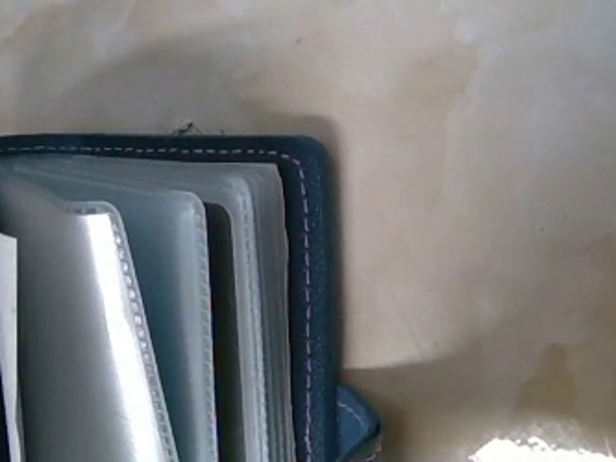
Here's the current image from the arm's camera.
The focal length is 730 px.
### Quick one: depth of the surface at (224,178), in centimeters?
The surface at (224,178) appears at a camera distance of 11.3 cm.

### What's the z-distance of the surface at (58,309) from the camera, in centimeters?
The z-distance from the camera to the surface at (58,309) is 11.6 cm.

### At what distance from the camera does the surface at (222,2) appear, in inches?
The z-distance from the camera to the surface at (222,2) is 4.9 in.

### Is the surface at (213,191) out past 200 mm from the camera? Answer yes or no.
no

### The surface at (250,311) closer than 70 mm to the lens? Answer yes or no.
no

